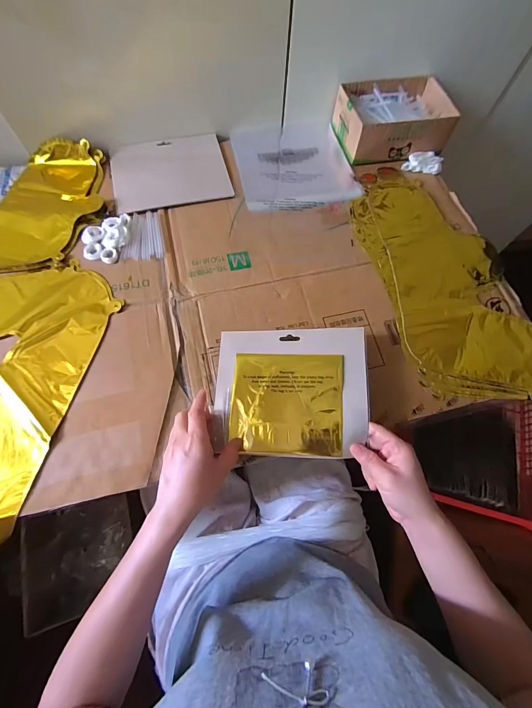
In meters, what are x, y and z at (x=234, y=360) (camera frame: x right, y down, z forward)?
(-0.042, 0.008, 0.437)

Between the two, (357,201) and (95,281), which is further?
(357,201)

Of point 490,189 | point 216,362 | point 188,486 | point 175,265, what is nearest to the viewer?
point 188,486

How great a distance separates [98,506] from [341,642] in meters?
0.773

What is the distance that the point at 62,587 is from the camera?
0.745 metres

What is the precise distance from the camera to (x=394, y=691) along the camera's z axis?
0.736 ft

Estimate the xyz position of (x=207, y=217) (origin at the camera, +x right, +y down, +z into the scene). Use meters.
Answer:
(-0.099, -0.228, 0.540)

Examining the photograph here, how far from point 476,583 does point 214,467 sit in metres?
0.294

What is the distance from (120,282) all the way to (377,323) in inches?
15.27

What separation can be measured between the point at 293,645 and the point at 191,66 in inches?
31.34

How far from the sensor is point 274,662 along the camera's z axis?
261 millimetres

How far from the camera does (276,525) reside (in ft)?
1.706

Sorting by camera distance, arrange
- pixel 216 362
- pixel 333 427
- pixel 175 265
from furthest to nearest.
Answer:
pixel 175 265 → pixel 216 362 → pixel 333 427

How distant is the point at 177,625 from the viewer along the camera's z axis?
1.545ft

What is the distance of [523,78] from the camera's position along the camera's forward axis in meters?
1.063

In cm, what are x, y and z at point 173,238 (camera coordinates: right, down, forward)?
(-14.8, -18.7, 51.9)

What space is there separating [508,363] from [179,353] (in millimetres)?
465

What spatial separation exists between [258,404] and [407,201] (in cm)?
44.5

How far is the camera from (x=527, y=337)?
1.562 feet

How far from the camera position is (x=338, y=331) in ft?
1.397

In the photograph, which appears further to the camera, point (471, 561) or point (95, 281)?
point (95, 281)

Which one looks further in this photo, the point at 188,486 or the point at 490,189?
the point at 490,189

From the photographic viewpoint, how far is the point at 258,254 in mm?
508
